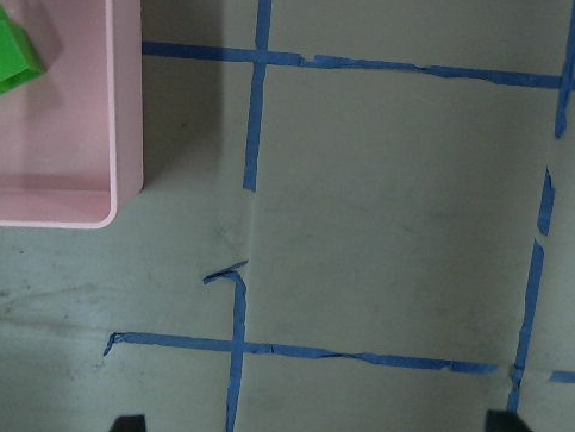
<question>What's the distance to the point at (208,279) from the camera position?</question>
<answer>17.8 inches</answer>
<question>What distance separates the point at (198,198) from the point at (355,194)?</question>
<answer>5.0 inches</answer>
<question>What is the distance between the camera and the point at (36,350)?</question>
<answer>18.4 inches</answer>
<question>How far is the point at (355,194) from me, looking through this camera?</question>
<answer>17.6 inches</answer>
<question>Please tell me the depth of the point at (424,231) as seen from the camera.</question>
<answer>17.8 inches</answer>
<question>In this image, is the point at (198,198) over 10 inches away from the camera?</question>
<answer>yep</answer>
